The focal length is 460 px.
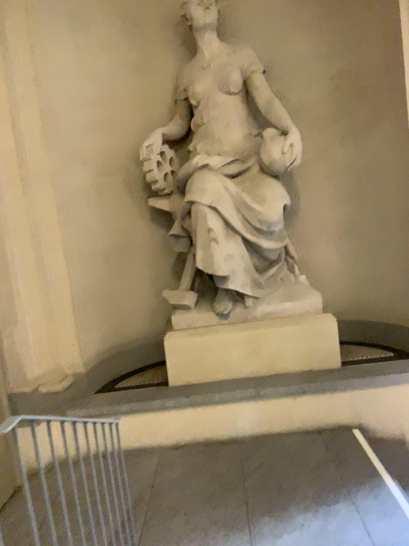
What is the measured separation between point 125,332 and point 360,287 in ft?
8.25

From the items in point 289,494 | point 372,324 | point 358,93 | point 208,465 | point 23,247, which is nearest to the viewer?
point 289,494

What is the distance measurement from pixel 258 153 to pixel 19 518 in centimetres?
350

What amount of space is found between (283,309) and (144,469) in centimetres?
181

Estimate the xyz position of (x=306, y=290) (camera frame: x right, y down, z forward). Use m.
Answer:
(0.96, 0.18, 4.31)

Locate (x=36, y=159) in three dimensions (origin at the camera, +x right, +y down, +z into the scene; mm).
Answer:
(-1483, -976, 3994)

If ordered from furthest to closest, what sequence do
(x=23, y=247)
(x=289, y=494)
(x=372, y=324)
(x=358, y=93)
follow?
(x=372, y=324) → (x=358, y=93) → (x=23, y=247) → (x=289, y=494)

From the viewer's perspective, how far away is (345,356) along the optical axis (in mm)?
4434

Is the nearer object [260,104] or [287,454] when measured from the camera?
[287,454]

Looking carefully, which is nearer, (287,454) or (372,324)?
(287,454)

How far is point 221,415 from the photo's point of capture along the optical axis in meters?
3.97

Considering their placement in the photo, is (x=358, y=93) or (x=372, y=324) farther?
(x=372, y=324)

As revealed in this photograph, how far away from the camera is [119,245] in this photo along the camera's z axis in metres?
4.82

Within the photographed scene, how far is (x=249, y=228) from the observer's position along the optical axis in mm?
3951

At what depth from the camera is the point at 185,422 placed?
13.1ft

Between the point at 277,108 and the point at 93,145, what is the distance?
1.84 m

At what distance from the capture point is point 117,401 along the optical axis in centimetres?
399

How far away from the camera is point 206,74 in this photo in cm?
437

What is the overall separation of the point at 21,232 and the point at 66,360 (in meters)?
1.22

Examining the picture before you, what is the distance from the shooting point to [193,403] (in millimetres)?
3838

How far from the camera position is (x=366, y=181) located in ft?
14.6

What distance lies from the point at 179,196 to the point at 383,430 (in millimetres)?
2846

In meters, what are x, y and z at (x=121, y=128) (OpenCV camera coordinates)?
(-0.90, -1.53, 4.87)
